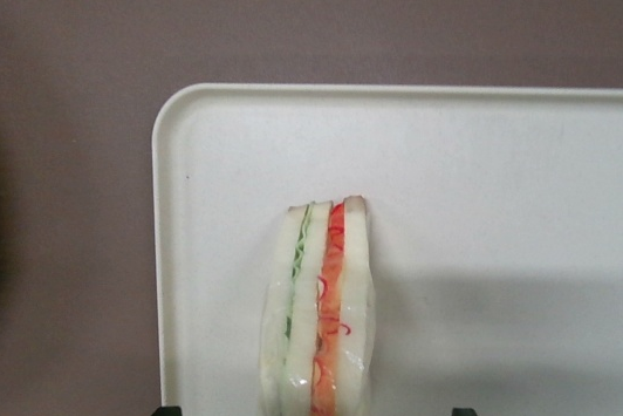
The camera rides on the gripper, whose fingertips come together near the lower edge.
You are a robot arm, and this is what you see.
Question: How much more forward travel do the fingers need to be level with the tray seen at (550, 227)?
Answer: Roughly 105 millimeters

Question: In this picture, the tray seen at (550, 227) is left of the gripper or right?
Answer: Right

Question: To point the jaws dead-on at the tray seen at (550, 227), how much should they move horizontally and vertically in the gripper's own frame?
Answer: 125 millimeters to the right and 59 millimeters up

